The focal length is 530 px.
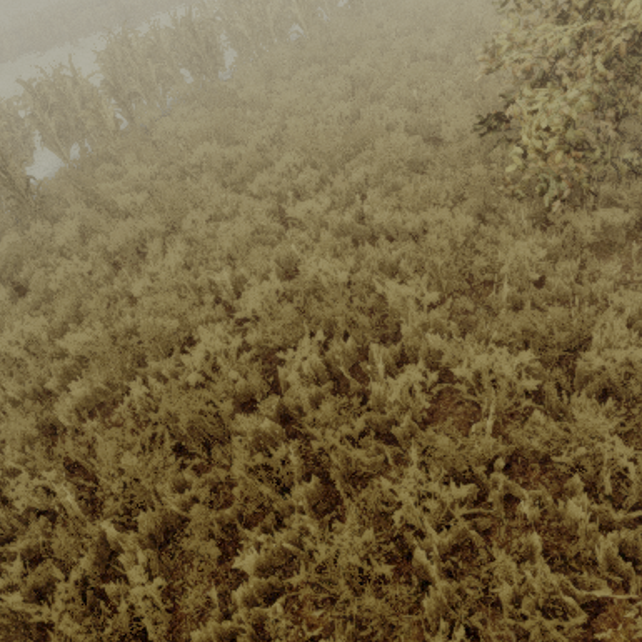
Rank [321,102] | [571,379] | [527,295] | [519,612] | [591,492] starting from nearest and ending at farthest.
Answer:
[519,612] < [591,492] < [571,379] < [527,295] < [321,102]

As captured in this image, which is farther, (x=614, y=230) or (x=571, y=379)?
(x=614, y=230)

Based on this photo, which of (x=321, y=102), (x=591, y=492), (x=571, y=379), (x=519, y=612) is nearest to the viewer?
(x=519, y=612)

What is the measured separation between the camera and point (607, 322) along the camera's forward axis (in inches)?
170

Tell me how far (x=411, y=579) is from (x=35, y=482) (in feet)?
10.8

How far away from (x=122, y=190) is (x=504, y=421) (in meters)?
7.27

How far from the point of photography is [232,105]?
10357mm

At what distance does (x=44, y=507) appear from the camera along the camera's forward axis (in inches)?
193

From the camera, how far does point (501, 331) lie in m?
4.86

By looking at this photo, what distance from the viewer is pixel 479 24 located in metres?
9.68

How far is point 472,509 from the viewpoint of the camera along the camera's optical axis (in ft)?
12.6

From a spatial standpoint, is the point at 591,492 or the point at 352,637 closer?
the point at 352,637

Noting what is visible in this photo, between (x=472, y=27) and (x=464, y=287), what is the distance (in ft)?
21.7

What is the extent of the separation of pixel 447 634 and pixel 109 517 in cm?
280

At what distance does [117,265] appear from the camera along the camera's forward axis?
7.86 m

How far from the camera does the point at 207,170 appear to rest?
8877 mm

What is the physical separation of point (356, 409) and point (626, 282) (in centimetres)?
279

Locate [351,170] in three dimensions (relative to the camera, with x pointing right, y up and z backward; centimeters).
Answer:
(40, 212, -727)

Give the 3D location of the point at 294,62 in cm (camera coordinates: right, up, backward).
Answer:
(-63, 599, -1166)

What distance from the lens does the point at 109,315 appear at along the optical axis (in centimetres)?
645

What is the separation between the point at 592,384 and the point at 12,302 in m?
7.73

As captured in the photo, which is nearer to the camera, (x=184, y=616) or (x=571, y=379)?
(x=184, y=616)

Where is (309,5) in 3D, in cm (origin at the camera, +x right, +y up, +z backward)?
(-28, 737, -1164)
